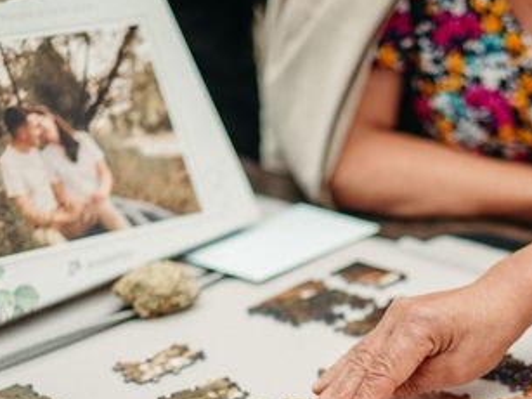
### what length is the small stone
Around 0.2 feet long.

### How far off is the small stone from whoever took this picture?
Somewhere near 4.5 feet.

